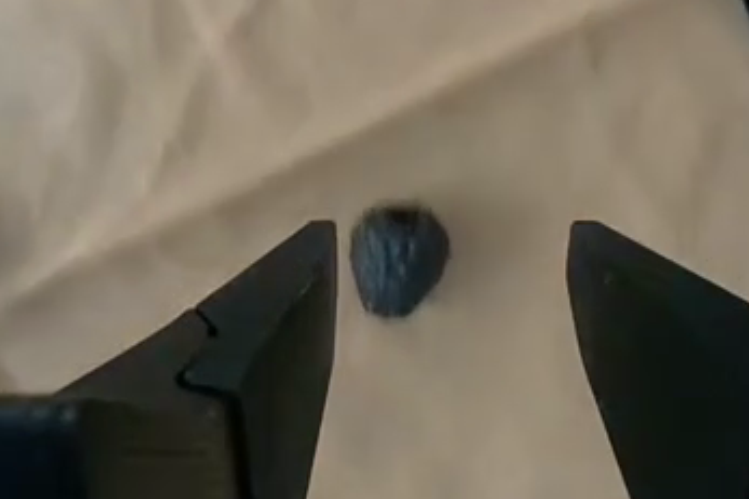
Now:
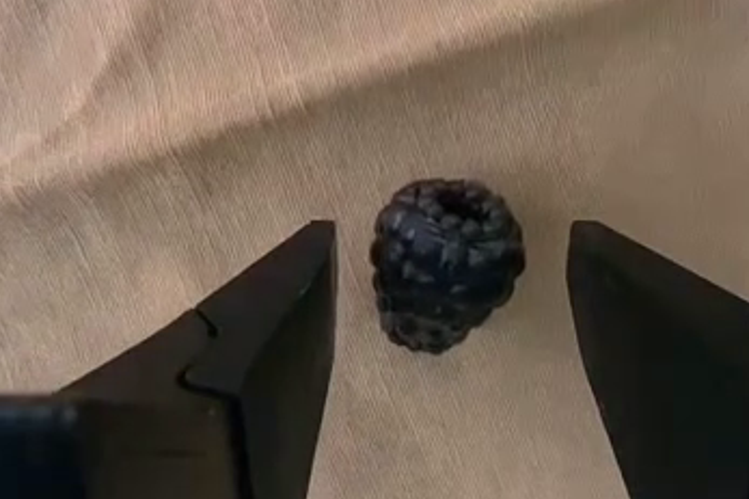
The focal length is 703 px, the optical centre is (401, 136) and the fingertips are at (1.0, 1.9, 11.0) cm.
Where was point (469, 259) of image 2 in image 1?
[408, 248]
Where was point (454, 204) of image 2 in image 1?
[397, 214]
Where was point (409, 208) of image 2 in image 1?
[369, 221]
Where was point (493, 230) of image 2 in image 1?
[424, 228]
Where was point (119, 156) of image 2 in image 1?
[177, 217]
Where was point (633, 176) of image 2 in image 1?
[519, 185]
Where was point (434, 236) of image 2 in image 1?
[386, 236]
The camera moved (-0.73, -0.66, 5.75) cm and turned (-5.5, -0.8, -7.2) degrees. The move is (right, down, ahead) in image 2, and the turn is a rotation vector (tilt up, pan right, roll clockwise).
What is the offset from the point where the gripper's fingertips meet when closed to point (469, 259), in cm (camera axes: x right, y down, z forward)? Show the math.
In image 1: (408, 248)
Lens distortion: small
Corrected for the turn = (408, 248) rotated by (5.5, 0.8, 7.2) degrees = (408, 180)
Shift in y = 180 - 259 = -79 px
Pixels from centre = 180 - 136 = 44 px
Depth = (focal length * move down - pixels from centre * move ahead) / shift = (703 * (-0.66) - 44 * 5.75) / (-79) = (-463.98 - 253) / (-79) = -716.98 / (-79) = 9.1 cm
Right of the camera = (x - centre x) * depth / focal length = (469 - 401) * 9.1 / 703 = 0.9 cm
Down from the camera = (y - centre y) * depth / focal length = (259 - 136) * 9.1 / 703 = 1.6 cm
Offset = (right, down, depth) - fingertips = (0.9, 1.6, 9.1) - (1.0, 1.9, 11.0) = (-0.1, -0.3, -1.9) cm
Between the fingers? yes
